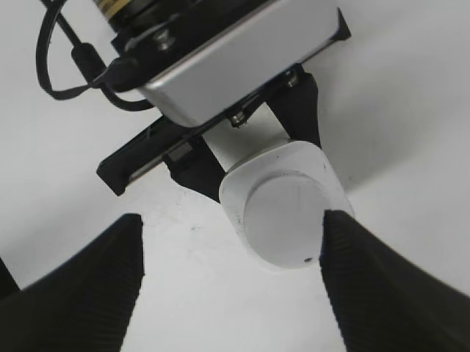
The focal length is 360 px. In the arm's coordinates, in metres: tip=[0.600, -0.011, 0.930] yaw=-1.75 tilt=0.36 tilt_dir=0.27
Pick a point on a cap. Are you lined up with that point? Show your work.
Cap: at (287, 208)
Going straight down, the gripper lands at: (241, 219)
Gap right in the picture ≈ 0.018 m
Gap up in the picture ≈ 0.005 m
Picture right, in the arm's axes = (cos(yaw), sin(yaw)) = (cos(-1.75), sin(-1.75)) = (-0.178, -0.984)
Picture up, in the arm's axes = (-sin(yaw), cos(yaw)) = (0.984, -0.178)
Move = gap right · picture right + gap up · picture up = 0.018 · (-0.178, -0.984) + 0.005 · (0.984, -0.178) = (0.002, -0.019) m
Target = tip + move = (0.600, -0.011) + (0.002, -0.019) = (0.602, -0.030) m
Distance to move = √(0.002² + (-0.019)²) = 0.019 m
Lined up (within 0.02 m)? 0.019 < 0.02, so yes
